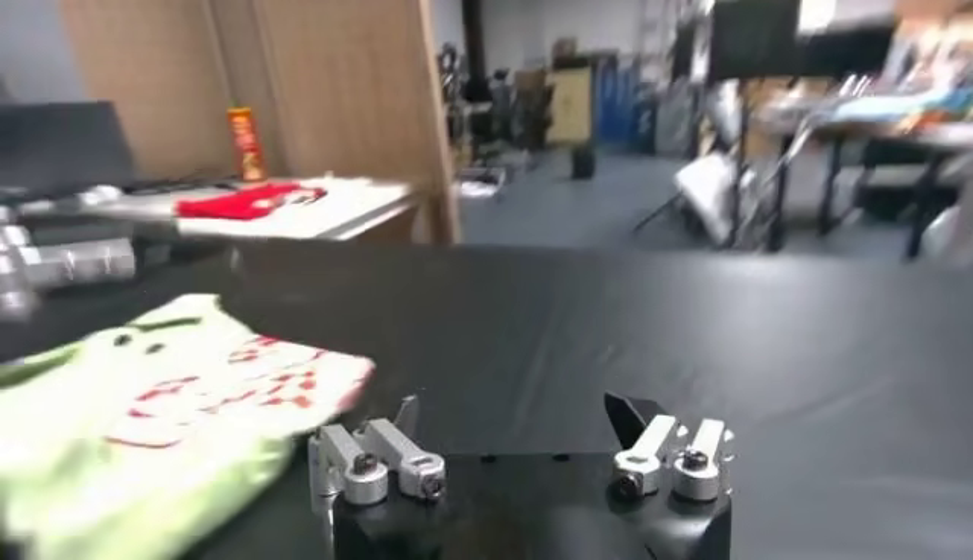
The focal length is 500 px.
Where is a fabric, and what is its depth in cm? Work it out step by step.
Position in the image: (251, 203)
Opposite edges: (181, 217), (323, 188)
Size in the image = √((323 − 181)² + (217 − 188)²) = 145 px
True size ≈ 29.7 cm
Distance from the camera = focal length × true size / size in the image = 500 × 29.7 / 145 = 102.4 cm
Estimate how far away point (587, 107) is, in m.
7.51
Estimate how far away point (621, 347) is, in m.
0.41
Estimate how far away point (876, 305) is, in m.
0.44
